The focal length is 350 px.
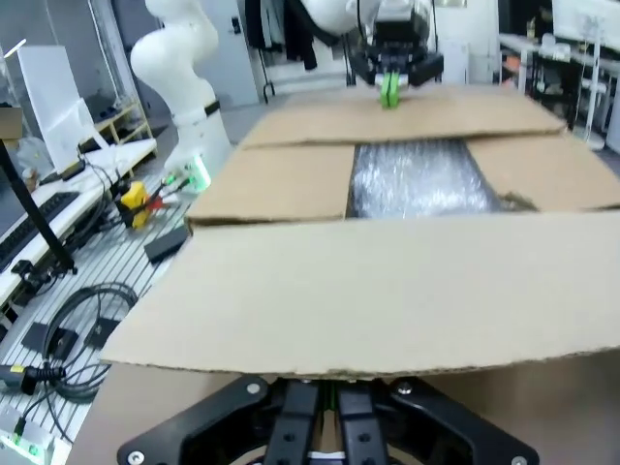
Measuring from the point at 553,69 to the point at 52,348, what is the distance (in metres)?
3.182

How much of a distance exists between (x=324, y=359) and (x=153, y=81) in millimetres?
681

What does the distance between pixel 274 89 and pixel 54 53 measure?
3.481 meters

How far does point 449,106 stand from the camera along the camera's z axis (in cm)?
35.5

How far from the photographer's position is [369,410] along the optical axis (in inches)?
3.59

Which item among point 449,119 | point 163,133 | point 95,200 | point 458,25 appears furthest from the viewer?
point 163,133

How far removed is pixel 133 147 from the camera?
1.031m

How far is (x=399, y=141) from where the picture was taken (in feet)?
1.040

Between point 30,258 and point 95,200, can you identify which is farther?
point 95,200

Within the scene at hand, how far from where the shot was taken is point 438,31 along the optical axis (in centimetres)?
327.1

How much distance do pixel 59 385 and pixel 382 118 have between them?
59.2cm

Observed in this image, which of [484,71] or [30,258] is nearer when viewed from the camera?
[30,258]

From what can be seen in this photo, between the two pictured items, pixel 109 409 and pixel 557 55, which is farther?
pixel 557 55

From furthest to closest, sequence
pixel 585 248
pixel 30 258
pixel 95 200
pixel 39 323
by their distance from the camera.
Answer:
pixel 95 200 → pixel 30 258 → pixel 39 323 → pixel 585 248

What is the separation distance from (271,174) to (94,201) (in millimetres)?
768

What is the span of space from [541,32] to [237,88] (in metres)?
3.467

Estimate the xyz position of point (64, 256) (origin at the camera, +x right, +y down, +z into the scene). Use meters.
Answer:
(-0.439, 0.027, 0.506)

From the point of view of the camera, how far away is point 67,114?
798mm

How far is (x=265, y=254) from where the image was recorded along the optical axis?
0.666 ft

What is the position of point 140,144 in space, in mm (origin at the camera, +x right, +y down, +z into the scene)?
(-575, -325, 1042)

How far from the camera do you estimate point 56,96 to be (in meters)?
0.787

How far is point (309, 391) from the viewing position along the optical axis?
0.100 meters

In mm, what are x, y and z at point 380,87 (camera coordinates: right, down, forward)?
(81, -180, 374)
